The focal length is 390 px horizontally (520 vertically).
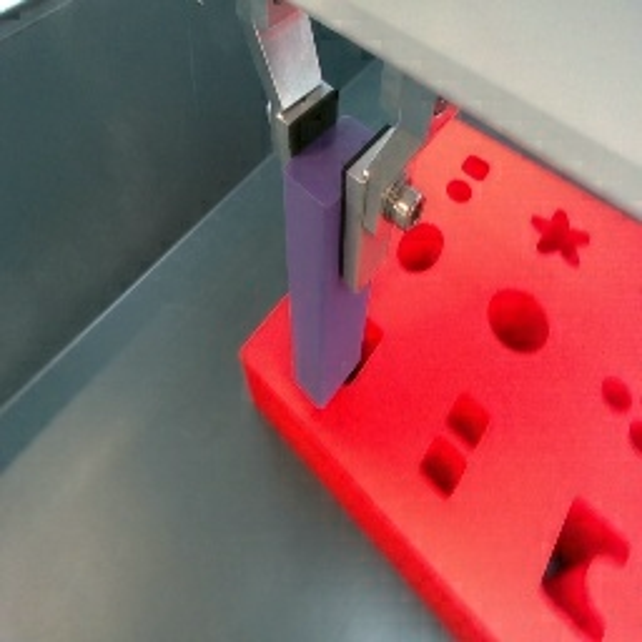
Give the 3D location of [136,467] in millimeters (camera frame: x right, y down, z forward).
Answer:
(-115, 72, 252)

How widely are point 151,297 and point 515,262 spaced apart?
267mm

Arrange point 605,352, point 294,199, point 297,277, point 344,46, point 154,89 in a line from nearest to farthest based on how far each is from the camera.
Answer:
point 294,199, point 297,277, point 605,352, point 154,89, point 344,46

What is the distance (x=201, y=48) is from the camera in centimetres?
30.4

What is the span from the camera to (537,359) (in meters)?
0.220

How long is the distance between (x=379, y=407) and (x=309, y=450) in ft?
0.152

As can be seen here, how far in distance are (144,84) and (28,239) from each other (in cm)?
11.3

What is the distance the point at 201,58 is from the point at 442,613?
326mm

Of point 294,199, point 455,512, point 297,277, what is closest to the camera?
point 294,199

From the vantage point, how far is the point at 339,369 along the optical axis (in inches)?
7.56

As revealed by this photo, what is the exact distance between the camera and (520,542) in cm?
18.0

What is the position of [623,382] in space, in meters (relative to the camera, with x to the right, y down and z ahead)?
(0.169, 0.025, 0.212)

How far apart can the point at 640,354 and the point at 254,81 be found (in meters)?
0.320

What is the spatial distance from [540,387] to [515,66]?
18.5 centimetres

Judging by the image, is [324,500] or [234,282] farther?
[234,282]

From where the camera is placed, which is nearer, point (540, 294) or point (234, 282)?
point (540, 294)

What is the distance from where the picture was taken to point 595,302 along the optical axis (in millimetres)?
235

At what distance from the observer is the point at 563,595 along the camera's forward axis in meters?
0.185

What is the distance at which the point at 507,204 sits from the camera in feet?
0.893

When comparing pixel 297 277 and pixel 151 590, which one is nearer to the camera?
pixel 297 277

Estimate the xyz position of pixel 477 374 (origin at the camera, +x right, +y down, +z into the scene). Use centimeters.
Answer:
(9.1, 2.3, 21.7)

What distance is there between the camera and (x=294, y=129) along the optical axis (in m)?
0.124

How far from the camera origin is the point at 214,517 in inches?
9.34
